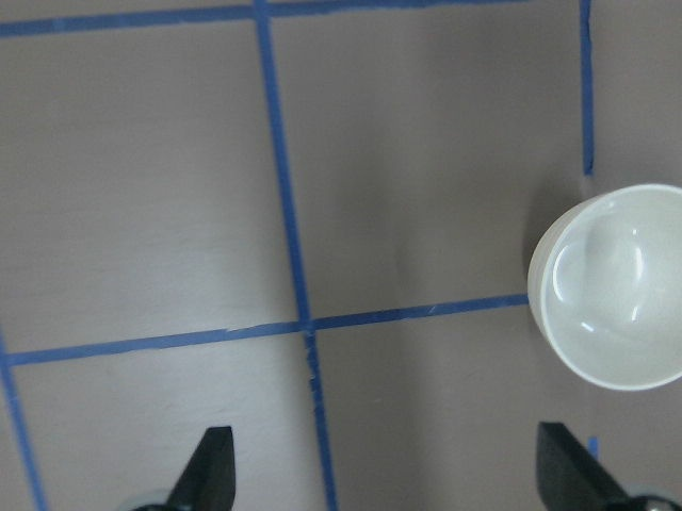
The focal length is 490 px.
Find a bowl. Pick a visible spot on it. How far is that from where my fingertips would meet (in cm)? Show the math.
Where the fingertips would meet: at (382, 434), depth ≈ 16.0 cm
Bowl: at (604, 274), depth ≈ 41.1 cm
Forward = object depth - fingertip depth = 41.1 - 16.0 = 25.1 cm
Right of the fingertips ≈ 20.4 cm
Down from the fingertips ≈ -4.4 cm
Distance = √(forward² + right² + down²) = √(25.1² + 20.4² + (-4.4)²) = 32.6 cm
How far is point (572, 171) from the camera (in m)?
0.40
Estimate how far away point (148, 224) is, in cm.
37.4
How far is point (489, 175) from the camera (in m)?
0.39
